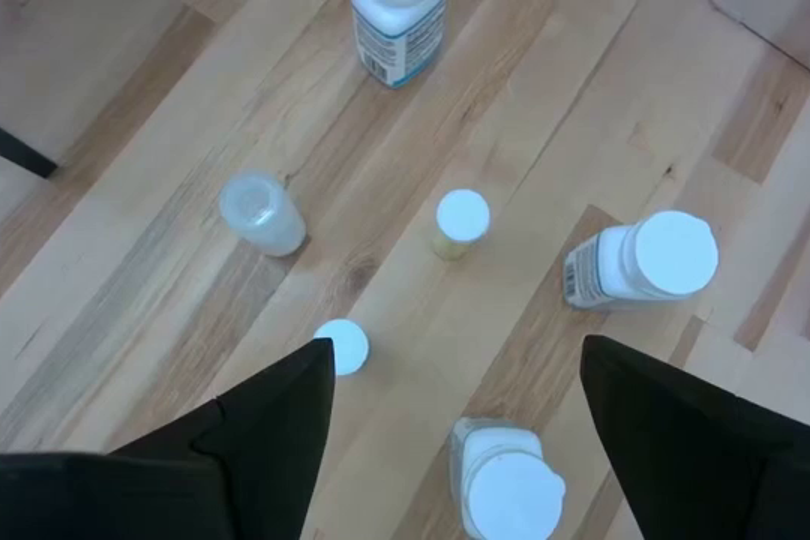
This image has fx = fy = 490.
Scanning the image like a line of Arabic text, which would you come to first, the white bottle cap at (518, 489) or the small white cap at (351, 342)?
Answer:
the white bottle cap
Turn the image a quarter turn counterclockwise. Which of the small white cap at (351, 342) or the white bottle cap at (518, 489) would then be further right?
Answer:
the white bottle cap
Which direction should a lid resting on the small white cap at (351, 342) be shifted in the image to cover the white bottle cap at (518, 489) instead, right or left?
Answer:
right
